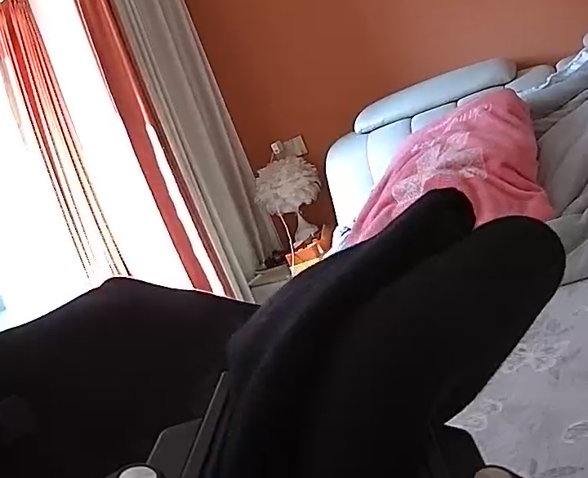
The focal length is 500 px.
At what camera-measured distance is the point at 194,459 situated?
84 mm

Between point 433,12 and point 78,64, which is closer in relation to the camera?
point 433,12

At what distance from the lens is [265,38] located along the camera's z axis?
220.4cm

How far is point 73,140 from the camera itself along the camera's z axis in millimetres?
2336

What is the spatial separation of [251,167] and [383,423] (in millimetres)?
2428

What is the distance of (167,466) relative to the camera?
0.084 meters

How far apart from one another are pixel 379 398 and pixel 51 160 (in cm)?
251.1

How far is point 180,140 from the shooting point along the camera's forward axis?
6.727 ft

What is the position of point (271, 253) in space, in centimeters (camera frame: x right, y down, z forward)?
(-11.0, 7.1, 246.8)

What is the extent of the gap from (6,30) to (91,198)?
40.58 inches

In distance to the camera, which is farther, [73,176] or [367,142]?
[73,176]

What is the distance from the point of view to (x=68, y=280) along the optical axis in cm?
234.9

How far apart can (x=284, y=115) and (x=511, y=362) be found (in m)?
1.788

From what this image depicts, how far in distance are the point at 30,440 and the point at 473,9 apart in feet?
6.525

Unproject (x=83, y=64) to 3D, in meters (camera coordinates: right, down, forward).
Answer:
(-1.019, -0.839, 2.177)

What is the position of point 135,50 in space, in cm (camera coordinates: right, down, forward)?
(-67.3, -79.4, 194.4)

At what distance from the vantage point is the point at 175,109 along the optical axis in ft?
6.929

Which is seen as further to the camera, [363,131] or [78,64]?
[78,64]

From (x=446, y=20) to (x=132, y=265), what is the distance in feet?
5.968

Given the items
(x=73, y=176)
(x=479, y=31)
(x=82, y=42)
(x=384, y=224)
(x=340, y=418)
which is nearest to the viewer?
(x=340, y=418)

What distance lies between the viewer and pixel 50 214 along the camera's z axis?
2.333 m

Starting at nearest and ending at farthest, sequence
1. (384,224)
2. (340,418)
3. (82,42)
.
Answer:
(340,418) < (384,224) < (82,42)

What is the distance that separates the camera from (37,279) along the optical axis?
227.9cm
